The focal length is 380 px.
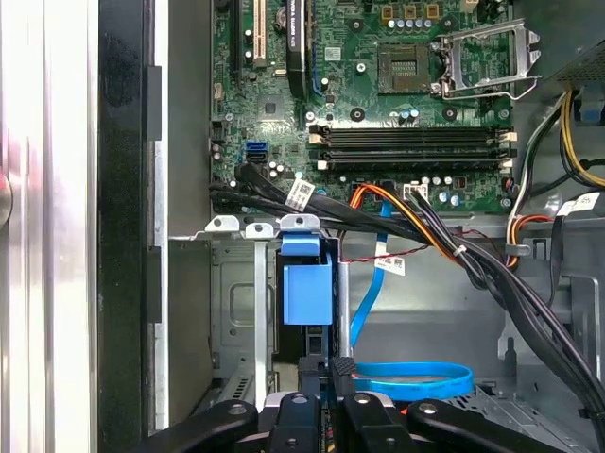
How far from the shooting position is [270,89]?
309 mm

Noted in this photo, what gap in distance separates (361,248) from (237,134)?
14.0 cm

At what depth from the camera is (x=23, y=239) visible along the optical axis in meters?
0.332

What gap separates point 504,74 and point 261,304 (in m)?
0.274

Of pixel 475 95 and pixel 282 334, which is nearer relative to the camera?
pixel 282 334

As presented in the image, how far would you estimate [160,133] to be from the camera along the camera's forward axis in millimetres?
157

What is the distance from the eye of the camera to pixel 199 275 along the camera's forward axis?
284 millimetres

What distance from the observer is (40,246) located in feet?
1.088

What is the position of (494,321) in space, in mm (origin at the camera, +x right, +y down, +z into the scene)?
(165, 77, 315)

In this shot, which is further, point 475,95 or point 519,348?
point 475,95

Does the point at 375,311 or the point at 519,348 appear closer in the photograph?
the point at 519,348

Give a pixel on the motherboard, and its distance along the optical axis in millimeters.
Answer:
(378, 85), 305 millimeters

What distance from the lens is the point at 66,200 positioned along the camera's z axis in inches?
13.08

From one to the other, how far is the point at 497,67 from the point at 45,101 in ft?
1.278

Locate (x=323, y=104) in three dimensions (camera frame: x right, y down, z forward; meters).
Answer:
(0.019, -0.104, 0.307)

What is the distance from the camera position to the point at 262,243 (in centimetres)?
16.8

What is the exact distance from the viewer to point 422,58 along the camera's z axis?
304mm

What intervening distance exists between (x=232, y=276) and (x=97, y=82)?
198 mm
